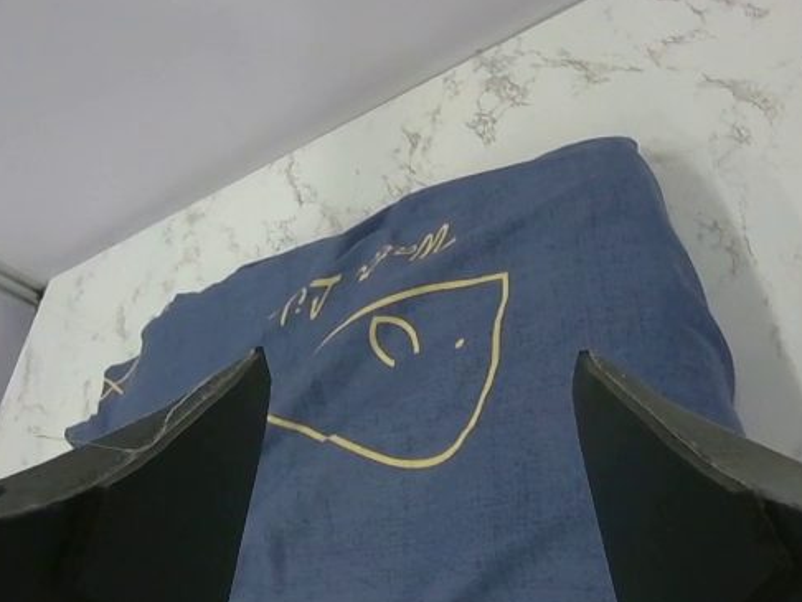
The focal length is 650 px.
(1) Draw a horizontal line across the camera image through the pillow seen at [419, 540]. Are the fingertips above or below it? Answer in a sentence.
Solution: The fingertips appear above the pillow seen at [419, 540] in the camera image.
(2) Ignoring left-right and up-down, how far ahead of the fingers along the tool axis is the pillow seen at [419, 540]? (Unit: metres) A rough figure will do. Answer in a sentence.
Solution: The gripper's remaining advance to be level with the pillow seen at [419, 540] is 0.03 metres.
